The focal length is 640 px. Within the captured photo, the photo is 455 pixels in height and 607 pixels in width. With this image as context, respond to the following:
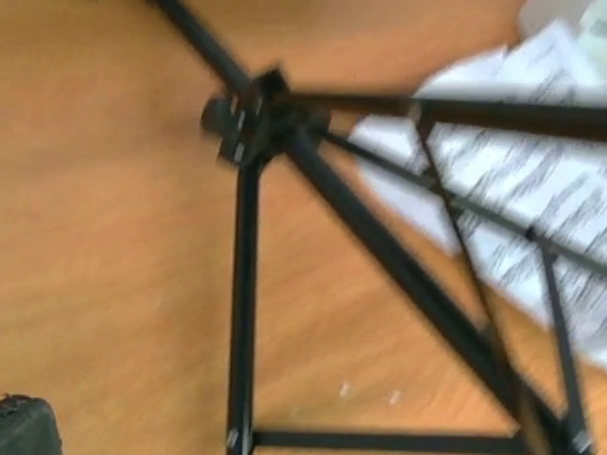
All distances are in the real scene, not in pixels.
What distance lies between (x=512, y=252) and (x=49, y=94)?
0.335 meters

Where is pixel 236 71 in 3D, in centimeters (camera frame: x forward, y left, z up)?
(38.3, 3.9, 9.3)

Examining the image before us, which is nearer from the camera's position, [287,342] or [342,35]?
[287,342]

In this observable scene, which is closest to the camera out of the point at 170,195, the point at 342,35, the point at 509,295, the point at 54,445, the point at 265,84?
the point at 54,445

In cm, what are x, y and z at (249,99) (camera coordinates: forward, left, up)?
(33.7, 2.8, 6.8)

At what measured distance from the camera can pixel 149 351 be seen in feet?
1.177

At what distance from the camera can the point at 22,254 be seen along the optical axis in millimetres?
366

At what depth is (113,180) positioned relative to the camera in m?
0.405

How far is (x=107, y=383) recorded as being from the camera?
34.4 centimetres

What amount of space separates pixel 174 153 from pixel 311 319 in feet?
0.467

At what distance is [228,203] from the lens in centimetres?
42.0

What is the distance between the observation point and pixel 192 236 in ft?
1.315

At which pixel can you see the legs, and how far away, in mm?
(267,125), 338 mm

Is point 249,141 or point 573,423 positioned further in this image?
point 249,141

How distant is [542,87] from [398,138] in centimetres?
17.0

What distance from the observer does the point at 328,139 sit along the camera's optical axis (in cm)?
36.2

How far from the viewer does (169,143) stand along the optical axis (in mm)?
430

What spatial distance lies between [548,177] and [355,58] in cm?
18.5
